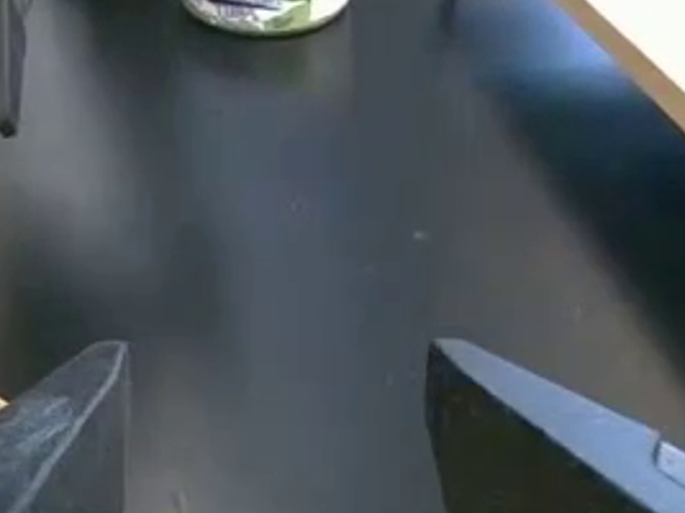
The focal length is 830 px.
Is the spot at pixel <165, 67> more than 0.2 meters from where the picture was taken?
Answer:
Yep.
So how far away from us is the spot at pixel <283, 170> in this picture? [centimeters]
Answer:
I'd estimate 31.4 centimeters.
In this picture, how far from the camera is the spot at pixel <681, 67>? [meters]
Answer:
Maybe 0.299 meters.
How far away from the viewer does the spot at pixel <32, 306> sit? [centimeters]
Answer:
The spot at pixel <32, 306> sits about 25.7 centimeters away.
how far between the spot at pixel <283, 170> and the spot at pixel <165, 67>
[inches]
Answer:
Somewhere around 3.5 inches.
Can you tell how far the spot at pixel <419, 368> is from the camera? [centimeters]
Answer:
The spot at pixel <419, 368> sits about 25.3 centimeters away.
